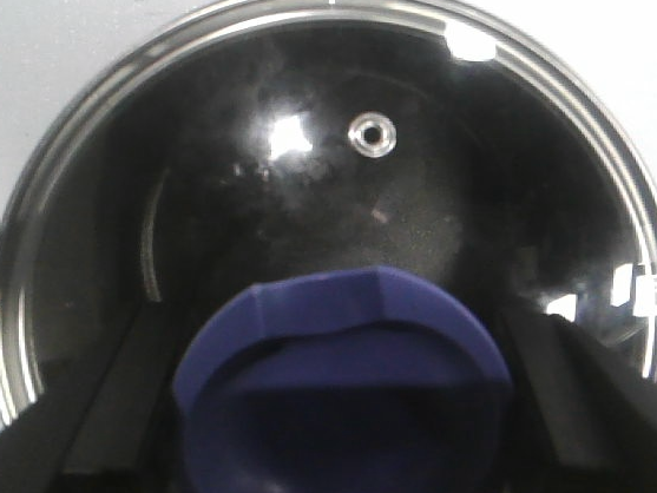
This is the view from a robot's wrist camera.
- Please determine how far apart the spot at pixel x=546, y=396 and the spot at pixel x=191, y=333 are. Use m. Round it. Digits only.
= 0.06
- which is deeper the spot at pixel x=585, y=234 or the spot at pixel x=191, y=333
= spot at pixel x=585, y=234
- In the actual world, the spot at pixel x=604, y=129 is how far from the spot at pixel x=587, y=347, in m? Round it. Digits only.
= 0.06
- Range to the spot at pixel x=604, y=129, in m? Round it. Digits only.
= 0.13
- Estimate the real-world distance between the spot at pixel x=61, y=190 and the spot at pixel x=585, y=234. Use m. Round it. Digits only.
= 0.14
